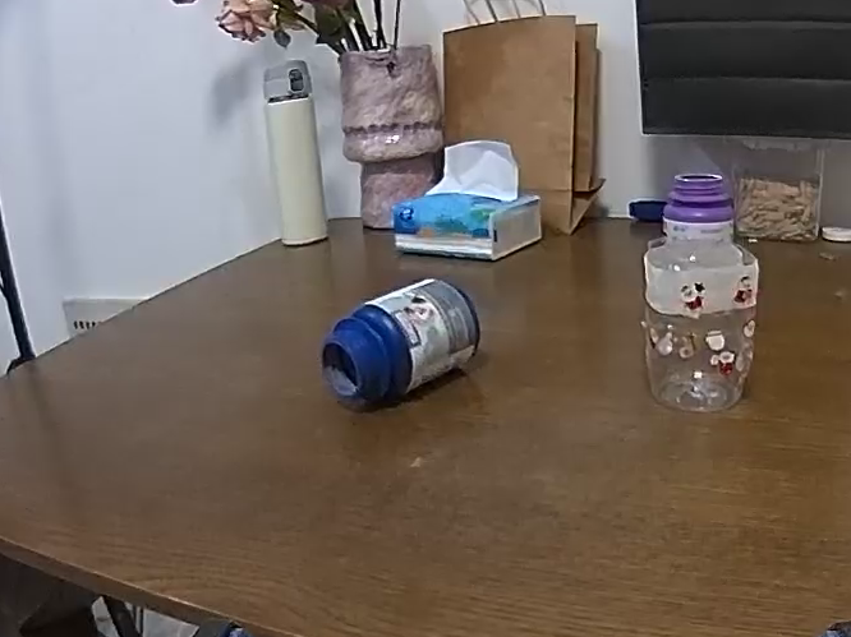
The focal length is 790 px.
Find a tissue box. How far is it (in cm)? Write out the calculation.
Pixel: (444, 225)
Edge pixels: (392, 225), (541, 227)
Apparent size = sqrt((541 - 392)^2 + (227 - 225)^2) = 149 px
Physical size: about 16.4 cm
Distance = focal length * physical size / apparent size = 790 * 16.4 / 149 = 87.0 cm
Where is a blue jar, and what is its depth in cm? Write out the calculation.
Pixel: (401, 341)
Edge pixels: (326, 379), (473, 305)
Apparent size = sqrt((473 - 326)^2 + (379 - 305)^2) = 165 px
Physical size: about 10.9 cm
Distance = focal length * physical size / apparent size = 790 * 10.9 / 165 = 52.2 cm
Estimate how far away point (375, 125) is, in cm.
93.1
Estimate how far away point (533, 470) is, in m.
0.414
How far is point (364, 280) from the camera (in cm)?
77.8
